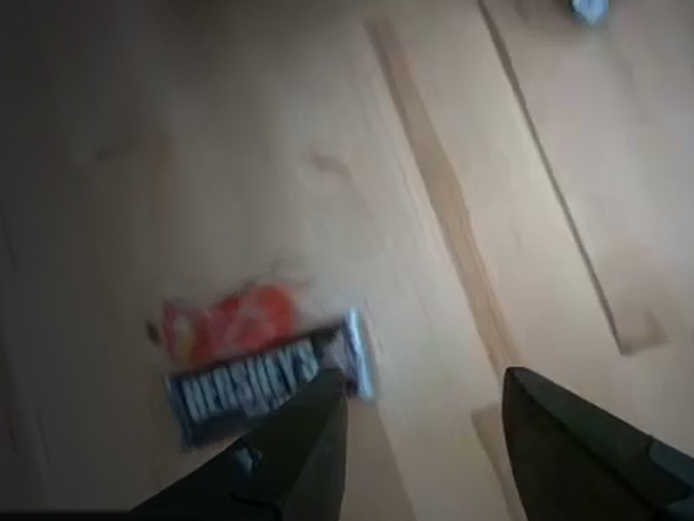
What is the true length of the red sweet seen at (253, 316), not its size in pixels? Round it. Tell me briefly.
Judging from the image, the red sweet seen at (253, 316) is about 2 in long.
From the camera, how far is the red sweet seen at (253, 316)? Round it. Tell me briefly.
The depth of the red sweet seen at (253, 316) is 8 in.
